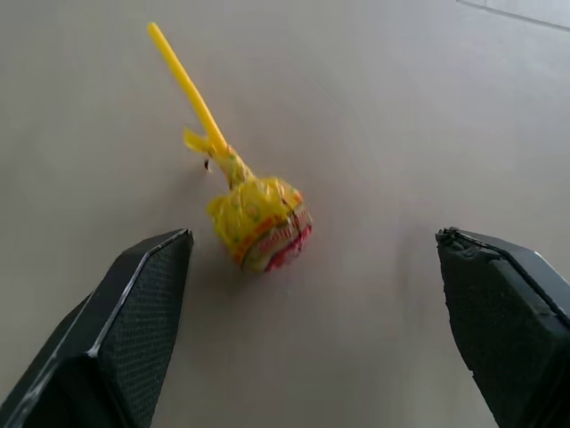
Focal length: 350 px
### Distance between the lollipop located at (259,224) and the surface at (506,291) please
5.6 centimeters

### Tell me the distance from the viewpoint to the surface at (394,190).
12.3 centimeters

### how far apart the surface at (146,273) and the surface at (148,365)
1.8 centimeters

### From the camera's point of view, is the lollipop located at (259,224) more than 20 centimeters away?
No

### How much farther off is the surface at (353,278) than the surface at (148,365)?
3.6 centimeters

